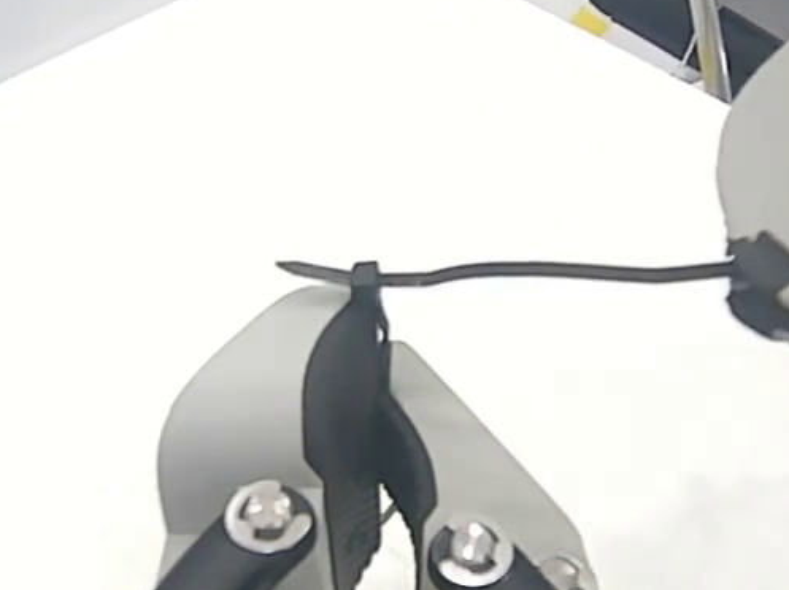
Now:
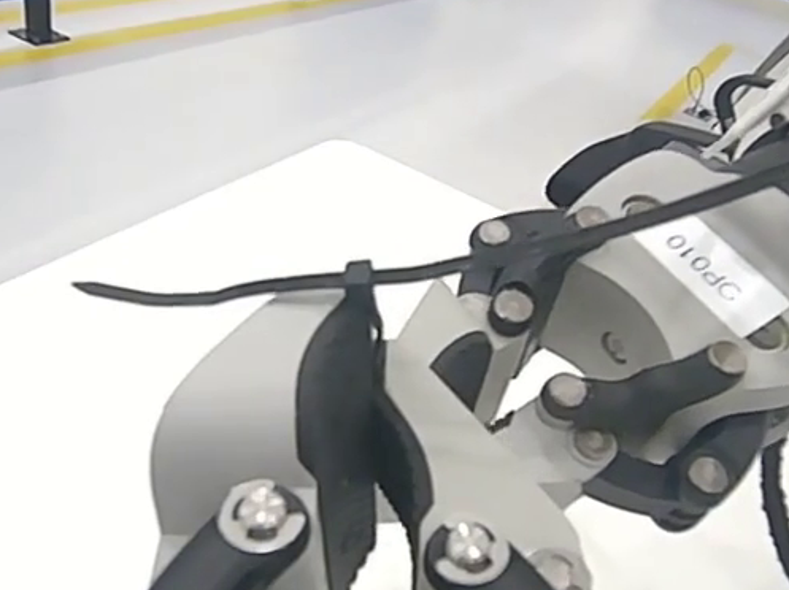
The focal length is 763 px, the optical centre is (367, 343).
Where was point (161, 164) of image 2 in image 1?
out of view
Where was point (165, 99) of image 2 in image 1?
out of view
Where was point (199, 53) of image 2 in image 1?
out of view
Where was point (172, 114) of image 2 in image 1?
out of view
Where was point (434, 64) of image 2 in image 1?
out of view
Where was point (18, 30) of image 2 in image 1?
out of view
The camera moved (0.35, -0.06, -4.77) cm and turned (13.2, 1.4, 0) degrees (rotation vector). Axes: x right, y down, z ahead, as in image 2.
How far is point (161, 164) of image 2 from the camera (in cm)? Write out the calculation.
Same point in image 1: out of view, so can't triangulate
Depth by eye ≈ 200.4 cm
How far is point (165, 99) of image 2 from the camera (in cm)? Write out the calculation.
Same point in image 1: out of view, so can't triangulate
Depth by eye ≈ 230.9 cm
